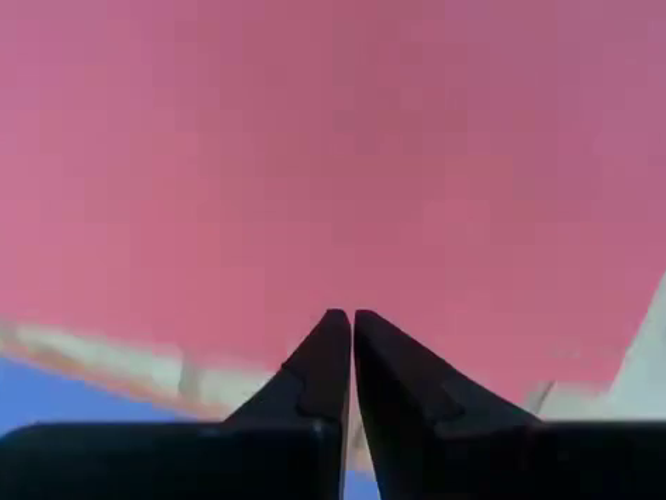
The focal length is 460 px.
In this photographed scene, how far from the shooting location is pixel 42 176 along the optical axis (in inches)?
5.94

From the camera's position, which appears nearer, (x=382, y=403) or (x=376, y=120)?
(x=382, y=403)

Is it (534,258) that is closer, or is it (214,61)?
(214,61)

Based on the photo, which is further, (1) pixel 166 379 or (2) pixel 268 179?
(1) pixel 166 379

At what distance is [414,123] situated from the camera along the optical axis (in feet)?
0.488

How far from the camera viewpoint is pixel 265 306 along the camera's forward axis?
17.3 cm

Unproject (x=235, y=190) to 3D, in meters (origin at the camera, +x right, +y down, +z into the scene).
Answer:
(-0.034, -0.020, 0.155)

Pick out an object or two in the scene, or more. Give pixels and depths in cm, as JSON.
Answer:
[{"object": "red paper", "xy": [280, 152], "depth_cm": 15.1}]

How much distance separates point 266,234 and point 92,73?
7.5 cm

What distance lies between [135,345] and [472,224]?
0.137 metres

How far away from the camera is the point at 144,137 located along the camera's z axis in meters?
0.147

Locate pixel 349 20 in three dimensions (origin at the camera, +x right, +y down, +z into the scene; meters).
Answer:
(0.005, -0.068, 0.136)

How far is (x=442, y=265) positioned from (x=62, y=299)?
0.474 feet

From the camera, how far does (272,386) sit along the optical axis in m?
0.067

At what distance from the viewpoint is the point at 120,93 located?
14.2cm

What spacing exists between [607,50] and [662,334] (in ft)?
0.372

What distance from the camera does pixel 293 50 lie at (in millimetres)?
139

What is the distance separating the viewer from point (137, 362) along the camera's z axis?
18.2 centimetres
